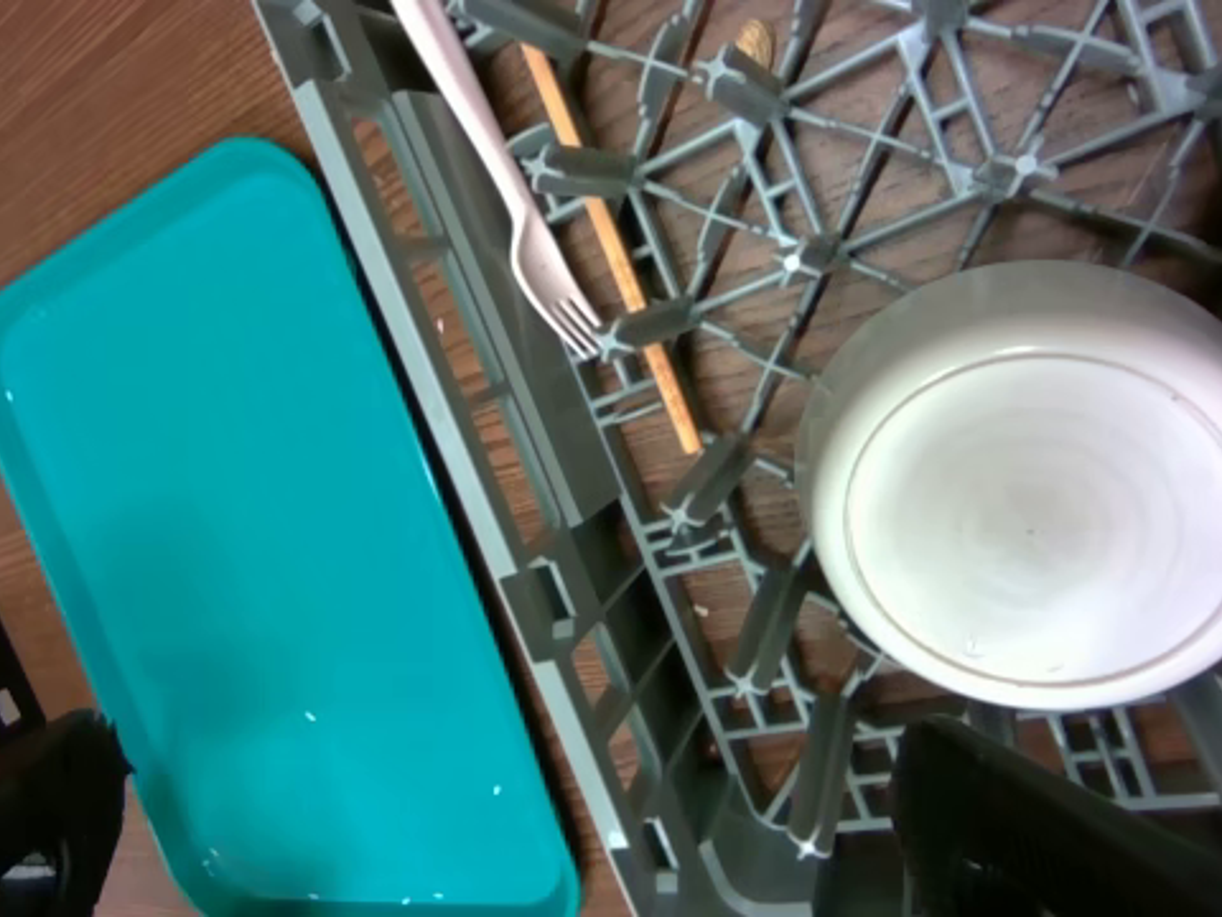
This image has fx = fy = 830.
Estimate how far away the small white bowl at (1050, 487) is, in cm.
19.9
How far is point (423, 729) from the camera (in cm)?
41.9
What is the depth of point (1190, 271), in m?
0.23
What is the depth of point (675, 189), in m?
0.29
